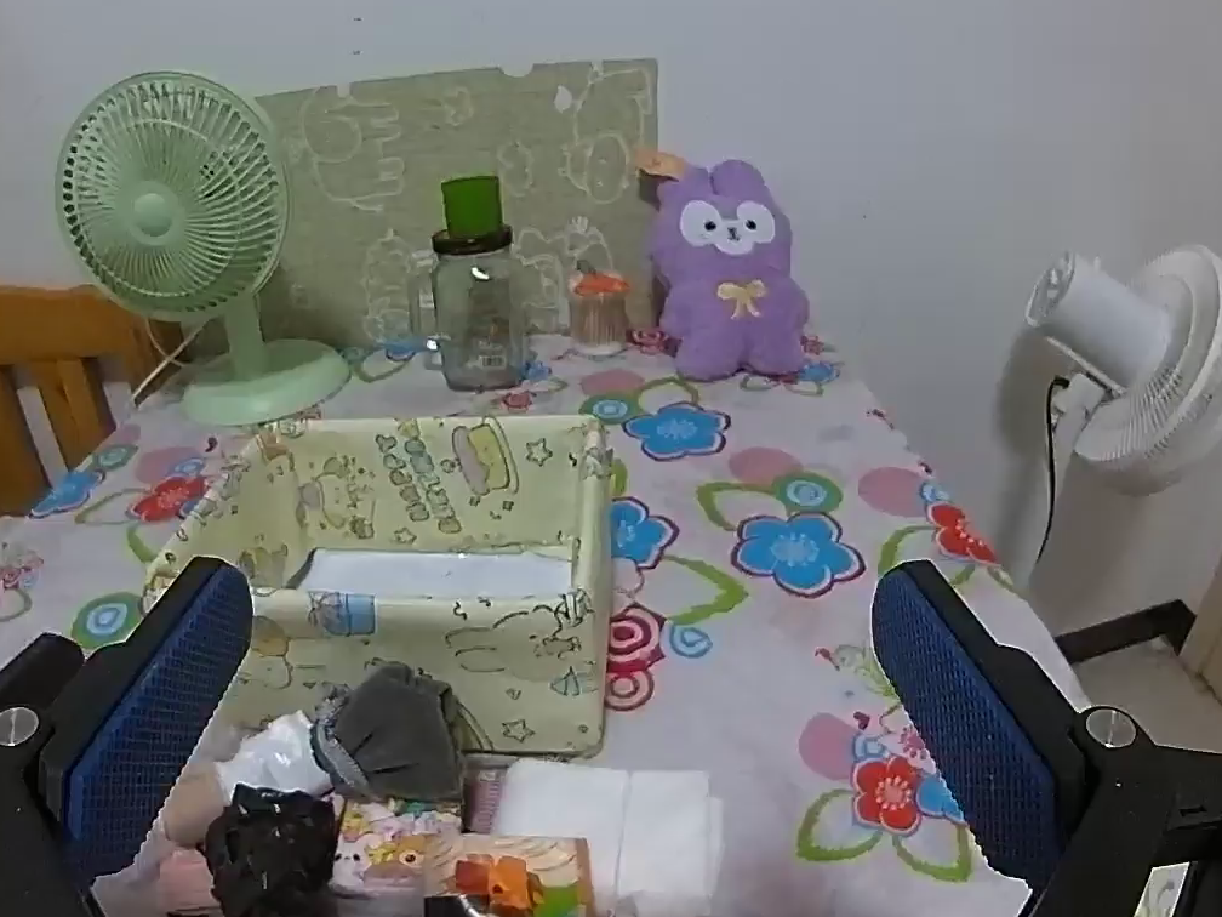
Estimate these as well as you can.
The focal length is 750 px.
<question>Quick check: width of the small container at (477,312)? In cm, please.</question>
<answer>I'd put it at 7.2 centimeters.</answer>
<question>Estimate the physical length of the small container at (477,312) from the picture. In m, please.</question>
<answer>It's about 0.187 meters long.</answer>
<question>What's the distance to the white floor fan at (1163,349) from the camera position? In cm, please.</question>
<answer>Looks like 58.9 centimeters.</answer>
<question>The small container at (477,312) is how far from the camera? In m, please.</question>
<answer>Somewhere near 0.649 meters.</answer>
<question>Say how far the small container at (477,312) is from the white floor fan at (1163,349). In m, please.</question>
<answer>The distance is about 0.699 meters.</answer>
